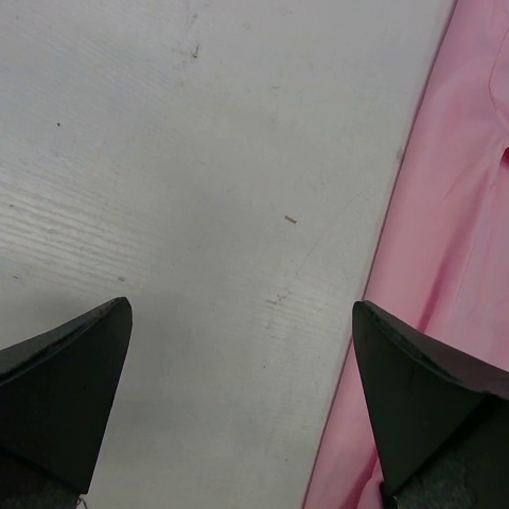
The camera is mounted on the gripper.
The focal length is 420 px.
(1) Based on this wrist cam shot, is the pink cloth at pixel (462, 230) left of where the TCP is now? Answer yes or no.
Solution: no
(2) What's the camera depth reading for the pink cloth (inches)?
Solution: 15.1 inches
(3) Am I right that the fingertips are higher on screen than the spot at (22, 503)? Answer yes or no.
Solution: yes
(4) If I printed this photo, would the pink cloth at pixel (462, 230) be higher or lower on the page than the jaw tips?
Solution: higher
